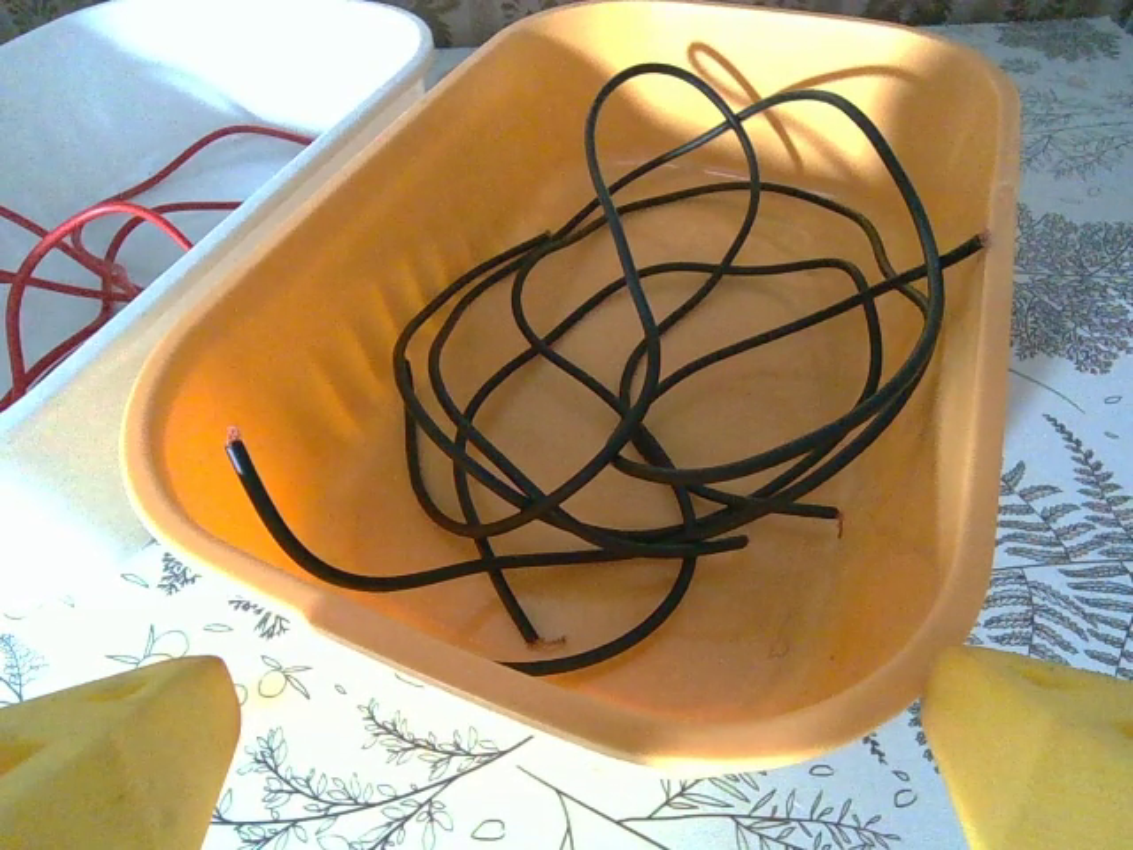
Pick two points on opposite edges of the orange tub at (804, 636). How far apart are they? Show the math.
Physical span ≈ 16.4 cm
Opposite edges: (163, 343), (1003, 414)
Span in the image = √((1003 - 163)² + (414 - 343)²) = 843 px
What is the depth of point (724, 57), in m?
0.243
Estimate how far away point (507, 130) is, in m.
0.243
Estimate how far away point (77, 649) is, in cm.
17.3
